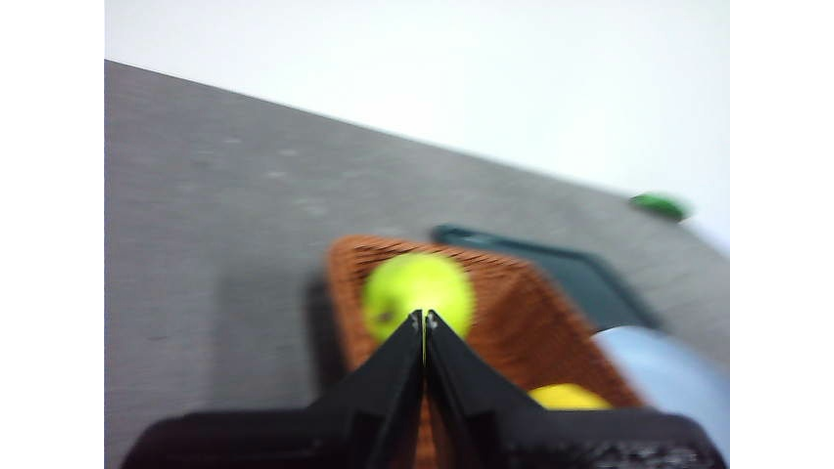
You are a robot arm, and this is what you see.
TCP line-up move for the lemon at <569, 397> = right by 8 centimeters, then down by 11 centimeters
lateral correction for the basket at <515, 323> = right
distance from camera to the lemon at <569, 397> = 26 centimeters
